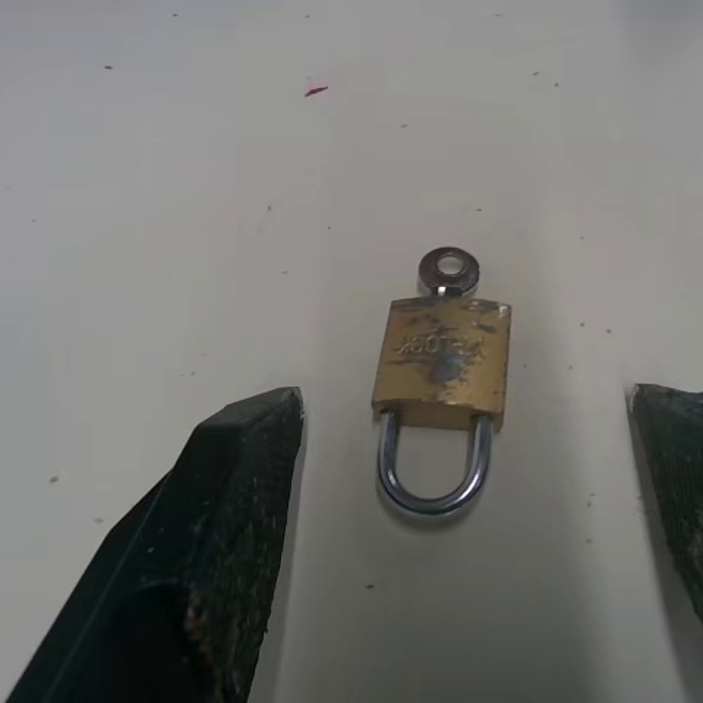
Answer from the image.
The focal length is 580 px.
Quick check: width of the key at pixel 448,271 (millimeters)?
Something like 12 millimeters.
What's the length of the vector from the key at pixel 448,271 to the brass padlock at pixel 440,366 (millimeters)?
Somewhere around 26 millimeters.
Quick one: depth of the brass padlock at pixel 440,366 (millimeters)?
About 100 millimeters from the camera.
